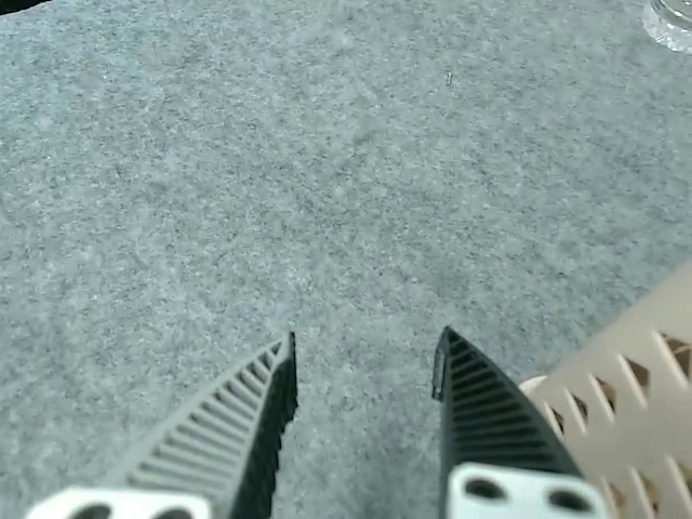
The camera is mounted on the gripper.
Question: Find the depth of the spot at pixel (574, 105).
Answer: 9.9 in

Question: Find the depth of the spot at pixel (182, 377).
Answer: 6.5 in

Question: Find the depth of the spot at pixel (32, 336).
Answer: 6.4 in

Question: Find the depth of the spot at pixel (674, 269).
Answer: 8.3 in

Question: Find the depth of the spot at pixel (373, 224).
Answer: 8.0 in

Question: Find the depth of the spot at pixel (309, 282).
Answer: 7.4 in

